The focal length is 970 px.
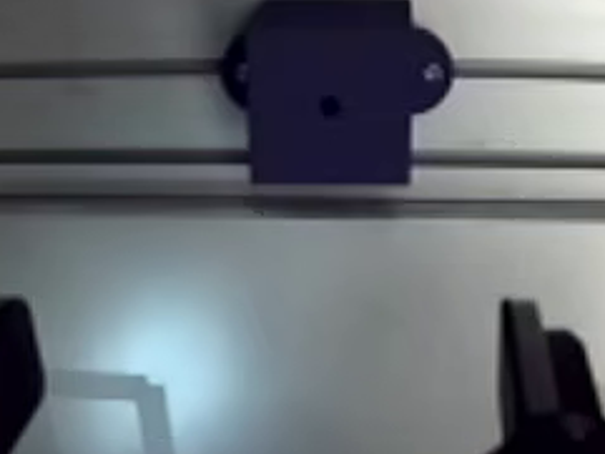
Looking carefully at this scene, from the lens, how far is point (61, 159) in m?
0.53

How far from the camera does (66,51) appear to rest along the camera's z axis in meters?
0.50

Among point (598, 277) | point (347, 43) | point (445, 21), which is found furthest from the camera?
point (598, 277)

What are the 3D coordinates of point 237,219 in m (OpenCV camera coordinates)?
(-0.035, -0.004, 0.523)

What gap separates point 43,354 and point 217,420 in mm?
114

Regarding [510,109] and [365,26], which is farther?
[510,109]

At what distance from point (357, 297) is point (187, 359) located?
11.0 cm

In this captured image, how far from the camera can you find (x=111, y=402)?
0.58m

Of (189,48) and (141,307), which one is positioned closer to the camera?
(189,48)

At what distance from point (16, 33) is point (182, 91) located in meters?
0.10

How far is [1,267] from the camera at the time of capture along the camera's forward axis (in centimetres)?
54.9

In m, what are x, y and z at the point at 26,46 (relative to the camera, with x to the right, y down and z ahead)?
(-0.152, -0.097, 0.505)

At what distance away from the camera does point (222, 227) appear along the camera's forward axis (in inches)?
20.68

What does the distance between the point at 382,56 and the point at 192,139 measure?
0.459ft

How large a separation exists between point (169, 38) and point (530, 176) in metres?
0.21

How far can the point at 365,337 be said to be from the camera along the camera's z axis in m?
0.55

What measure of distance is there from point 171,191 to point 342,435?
18.0 cm

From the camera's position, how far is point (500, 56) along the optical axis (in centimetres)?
48.2

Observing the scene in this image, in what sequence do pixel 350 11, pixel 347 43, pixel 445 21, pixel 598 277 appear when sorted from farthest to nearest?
pixel 598 277
pixel 445 21
pixel 350 11
pixel 347 43

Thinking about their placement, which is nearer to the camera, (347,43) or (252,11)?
(347,43)

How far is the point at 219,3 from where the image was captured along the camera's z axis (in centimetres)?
48.6

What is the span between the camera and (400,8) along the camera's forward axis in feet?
1.49

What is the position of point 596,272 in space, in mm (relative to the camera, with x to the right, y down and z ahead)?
(162, 25, 517)
